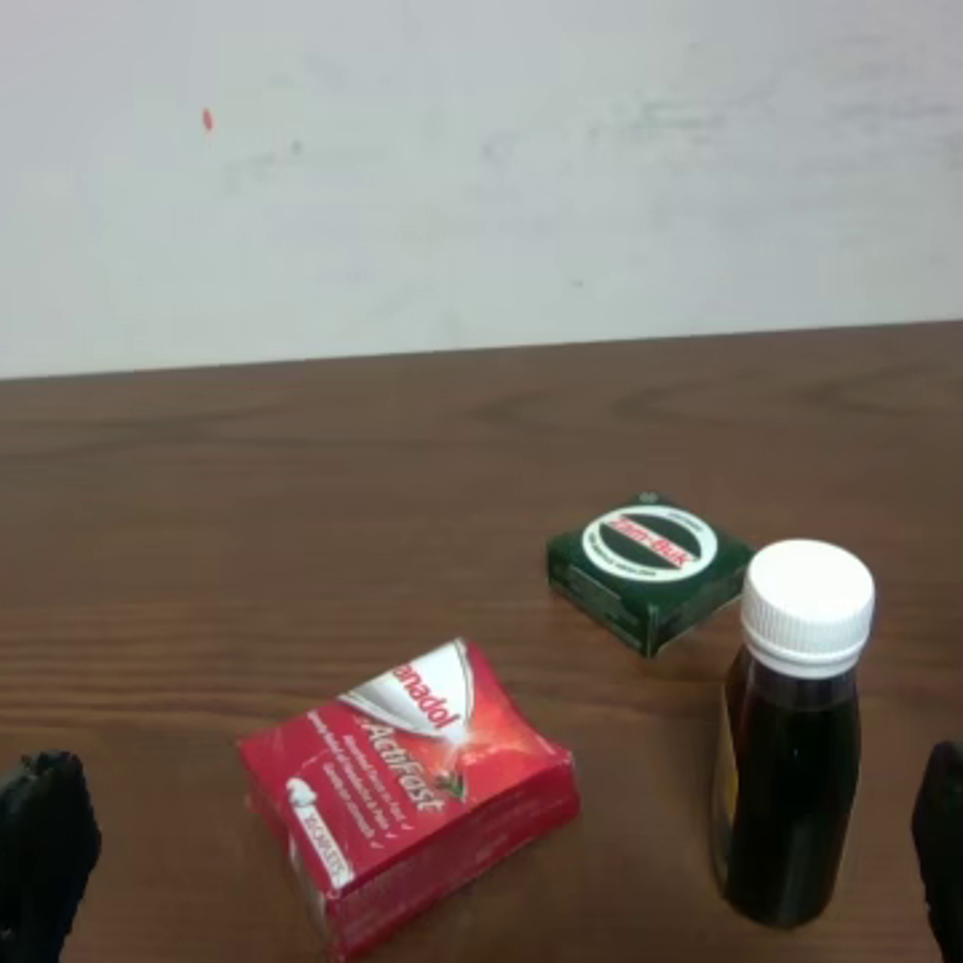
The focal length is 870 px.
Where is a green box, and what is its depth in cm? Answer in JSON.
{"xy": [646, 565], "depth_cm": 35.7}
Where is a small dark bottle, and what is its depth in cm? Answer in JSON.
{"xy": [787, 753], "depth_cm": 21.7}
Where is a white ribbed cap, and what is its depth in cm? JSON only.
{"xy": [806, 584], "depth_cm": 20.7}
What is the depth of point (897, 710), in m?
0.31
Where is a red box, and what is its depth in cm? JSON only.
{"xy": [407, 779], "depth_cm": 26.2}
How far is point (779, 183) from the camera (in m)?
0.56
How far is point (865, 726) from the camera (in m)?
0.31
